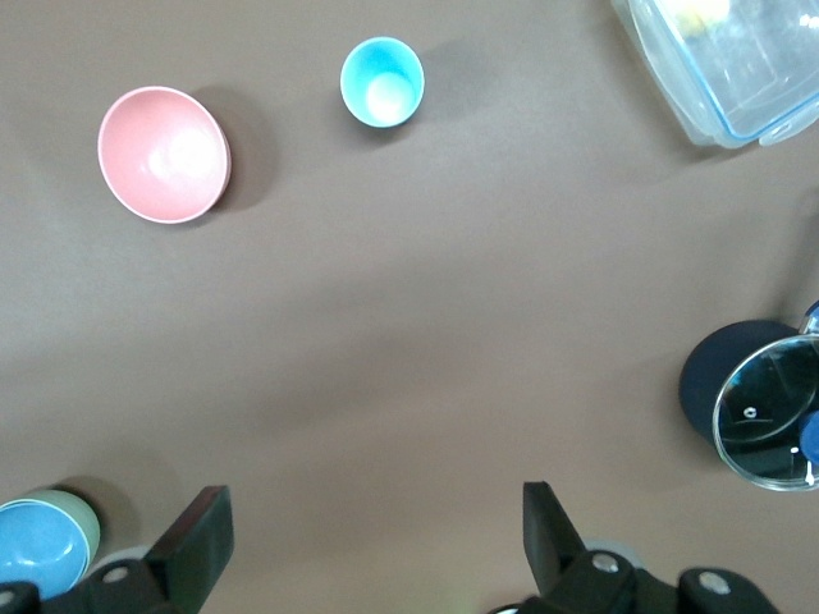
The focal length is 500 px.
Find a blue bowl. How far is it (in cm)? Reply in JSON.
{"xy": [381, 73], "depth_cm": 51.5}
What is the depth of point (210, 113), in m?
0.539
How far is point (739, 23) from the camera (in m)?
0.465
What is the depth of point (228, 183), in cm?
55.7
